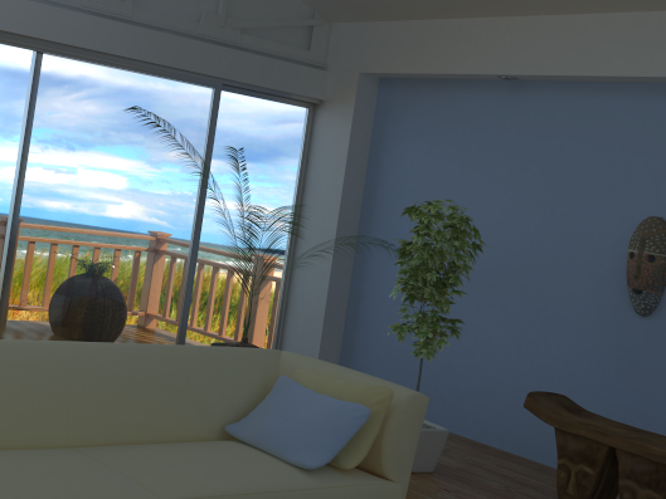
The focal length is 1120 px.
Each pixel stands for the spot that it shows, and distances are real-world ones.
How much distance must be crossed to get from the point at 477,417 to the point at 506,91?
6.56 feet

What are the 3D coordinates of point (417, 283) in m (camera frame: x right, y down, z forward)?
(0.44, 0.17, 5.88)

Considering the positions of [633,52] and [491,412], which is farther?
[491,412]

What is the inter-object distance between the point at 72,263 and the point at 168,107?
1.16 meters

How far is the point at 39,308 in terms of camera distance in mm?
6595

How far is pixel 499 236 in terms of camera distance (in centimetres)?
686

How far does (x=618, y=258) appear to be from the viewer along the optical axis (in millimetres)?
6246

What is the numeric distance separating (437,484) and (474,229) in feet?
4.25

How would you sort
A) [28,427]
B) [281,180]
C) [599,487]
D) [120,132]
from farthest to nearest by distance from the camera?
[281,180], [120,132], [599,487], [28,427]

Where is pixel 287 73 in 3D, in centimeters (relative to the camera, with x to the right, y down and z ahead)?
(-31, -120, 754)

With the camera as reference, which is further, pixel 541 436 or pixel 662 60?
pixel 541 436

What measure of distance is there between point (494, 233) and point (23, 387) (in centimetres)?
371

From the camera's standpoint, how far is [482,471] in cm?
608

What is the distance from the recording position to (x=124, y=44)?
6.65m

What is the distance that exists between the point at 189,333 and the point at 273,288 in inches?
29.6

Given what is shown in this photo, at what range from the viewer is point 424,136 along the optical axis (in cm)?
736

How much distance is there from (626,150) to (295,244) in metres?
2.57

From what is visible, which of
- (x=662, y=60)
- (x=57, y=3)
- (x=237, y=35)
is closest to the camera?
(x=662, y=60)

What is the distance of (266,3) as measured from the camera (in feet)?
24.5

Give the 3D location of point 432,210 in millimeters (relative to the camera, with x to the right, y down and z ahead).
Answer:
(488, -195, 5545)

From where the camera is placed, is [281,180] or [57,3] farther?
[281,180]

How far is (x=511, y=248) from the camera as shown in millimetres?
6784

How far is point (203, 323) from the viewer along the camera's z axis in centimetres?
750
